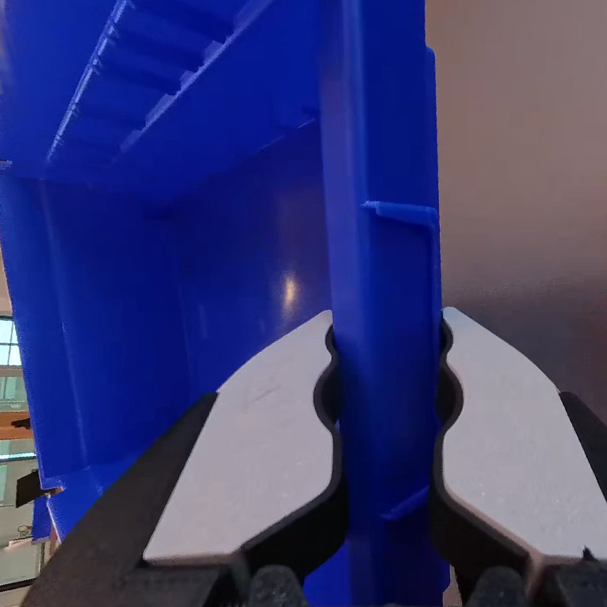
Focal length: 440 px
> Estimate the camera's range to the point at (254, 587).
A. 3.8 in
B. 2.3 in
B
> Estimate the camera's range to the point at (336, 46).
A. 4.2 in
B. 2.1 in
A
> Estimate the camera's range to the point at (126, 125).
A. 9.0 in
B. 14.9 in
A
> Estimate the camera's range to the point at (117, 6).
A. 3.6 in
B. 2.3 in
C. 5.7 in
C
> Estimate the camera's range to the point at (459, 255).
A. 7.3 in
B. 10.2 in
B
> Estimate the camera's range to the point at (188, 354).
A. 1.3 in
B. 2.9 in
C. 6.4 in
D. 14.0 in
D
